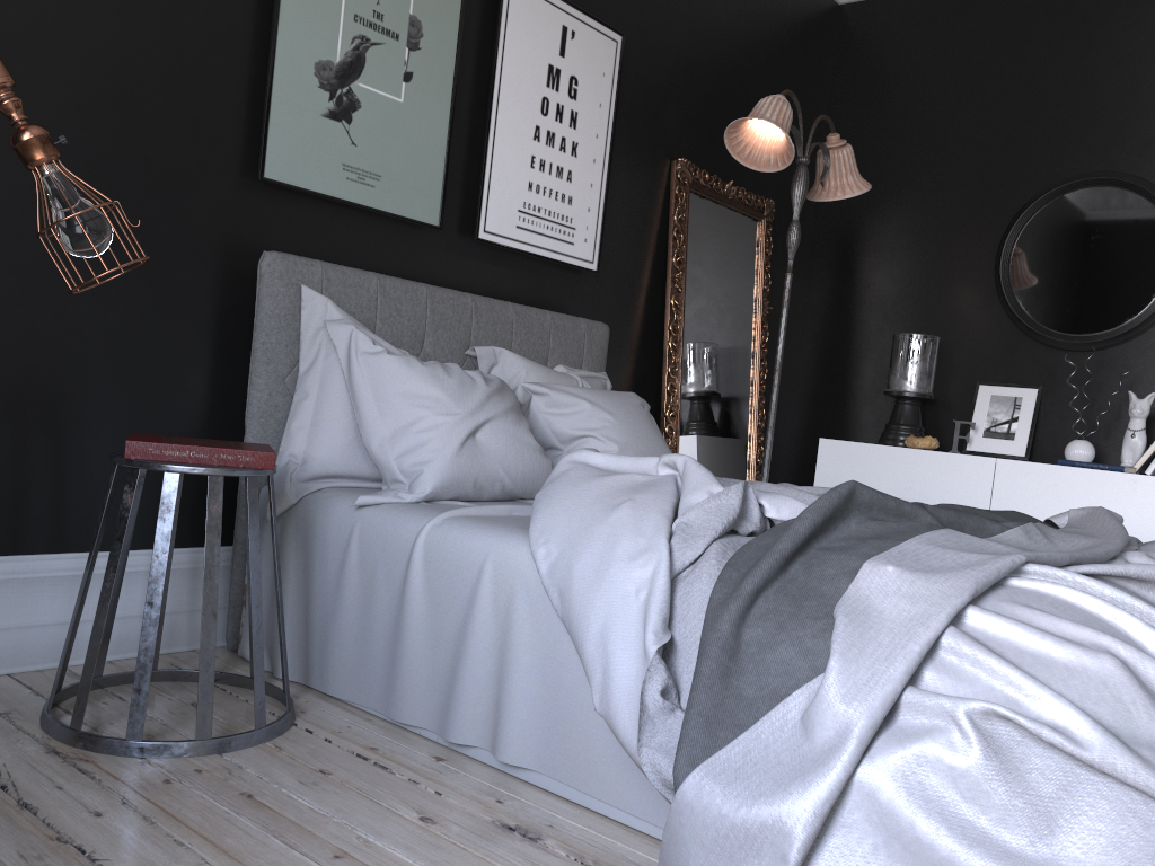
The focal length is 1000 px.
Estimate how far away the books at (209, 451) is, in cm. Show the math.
Opposite edges: (124, 445), (276, 459)
Actual size ≈ 39.2 cm
Apparent size = sqrt((276 - 124)^2 + (459 - 445)^2) = 153 px
Distance from the camera = focal length * actual size / apparent size = 1000 * 39.2 / 153 = 256.2 cm
